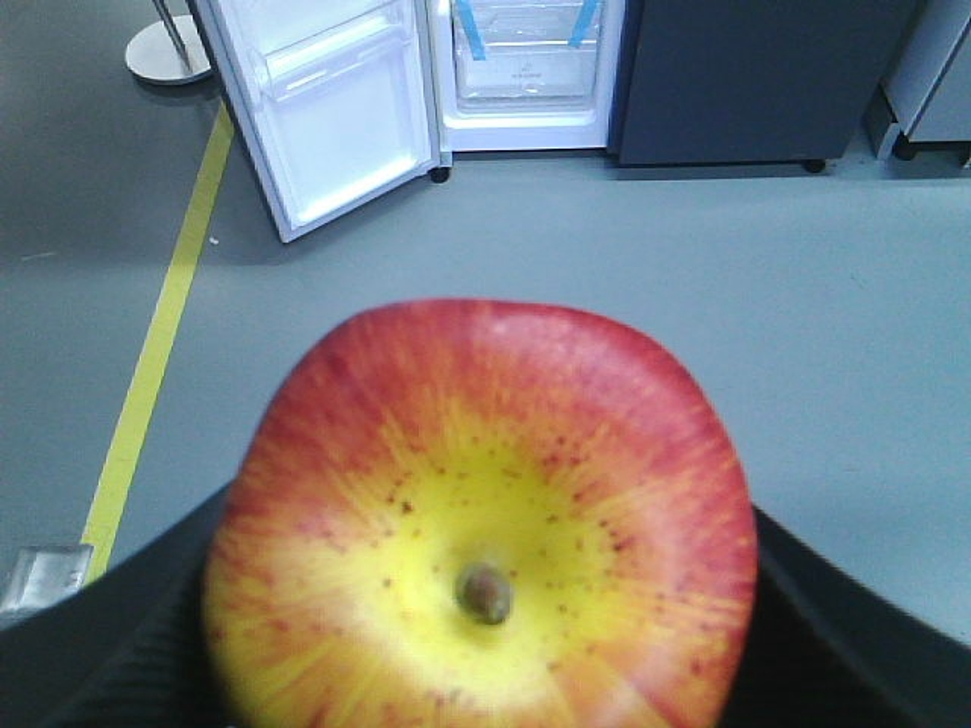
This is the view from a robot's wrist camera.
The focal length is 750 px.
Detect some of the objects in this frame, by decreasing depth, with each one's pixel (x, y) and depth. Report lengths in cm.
1. round white metal base: [152, 55], 190.5 cm
2. light gray cabinet: [927, 91], 147.3 cm
3. dark gray cabinet: [700, 81], 143.1 cm
4. white open refrigerator: [336, 106], 134.4 cm

